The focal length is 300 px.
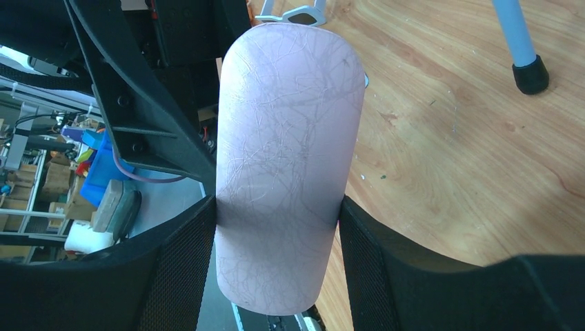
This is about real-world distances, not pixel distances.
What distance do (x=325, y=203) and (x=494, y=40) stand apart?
0.248 metres

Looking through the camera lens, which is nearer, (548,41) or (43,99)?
(548,41)

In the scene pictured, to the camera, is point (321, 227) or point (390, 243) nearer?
point (390, 243)

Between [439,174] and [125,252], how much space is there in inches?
10.41

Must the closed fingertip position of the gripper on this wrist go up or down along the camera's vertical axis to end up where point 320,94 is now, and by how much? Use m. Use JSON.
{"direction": "up", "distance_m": 0.046}

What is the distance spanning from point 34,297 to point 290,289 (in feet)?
0.356

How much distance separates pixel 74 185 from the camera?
3.806m

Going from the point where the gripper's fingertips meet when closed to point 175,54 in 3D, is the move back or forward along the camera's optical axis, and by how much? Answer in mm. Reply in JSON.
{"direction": "forward", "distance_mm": 45}

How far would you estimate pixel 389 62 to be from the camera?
0.341 metres

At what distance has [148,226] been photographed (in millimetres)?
760

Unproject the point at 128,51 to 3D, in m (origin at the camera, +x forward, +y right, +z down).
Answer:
(0.153, -0.084, -0.058)

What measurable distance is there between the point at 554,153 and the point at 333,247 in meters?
0.214

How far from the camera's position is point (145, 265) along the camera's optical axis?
0.074 meters

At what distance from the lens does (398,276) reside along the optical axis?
69mm

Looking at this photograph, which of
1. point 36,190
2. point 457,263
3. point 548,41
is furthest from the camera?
point 36,190

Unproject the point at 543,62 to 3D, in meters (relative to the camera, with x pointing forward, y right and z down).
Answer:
(0.232, 0.201, -0.080)

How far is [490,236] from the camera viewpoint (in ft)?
0.759

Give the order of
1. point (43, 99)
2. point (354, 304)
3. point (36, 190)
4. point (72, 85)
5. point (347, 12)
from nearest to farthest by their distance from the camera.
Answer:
point (354, 304) < point (72, 85) < point (347, 12) < point (43, 99) < point (36, 190)

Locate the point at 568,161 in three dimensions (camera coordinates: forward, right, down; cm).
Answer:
(20.8, 19.7, -0.2)

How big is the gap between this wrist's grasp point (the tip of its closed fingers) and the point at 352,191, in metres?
0.203

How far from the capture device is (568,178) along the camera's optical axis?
0.206 m

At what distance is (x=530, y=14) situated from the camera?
0.247 m

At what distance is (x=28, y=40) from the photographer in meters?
0.197

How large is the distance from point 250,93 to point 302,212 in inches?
2.14

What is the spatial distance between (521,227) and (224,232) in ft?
0.717

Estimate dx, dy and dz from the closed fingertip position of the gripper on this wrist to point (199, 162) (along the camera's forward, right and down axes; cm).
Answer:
(0.4, -4.1, -2.0)

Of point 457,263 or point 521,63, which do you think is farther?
point 521,63
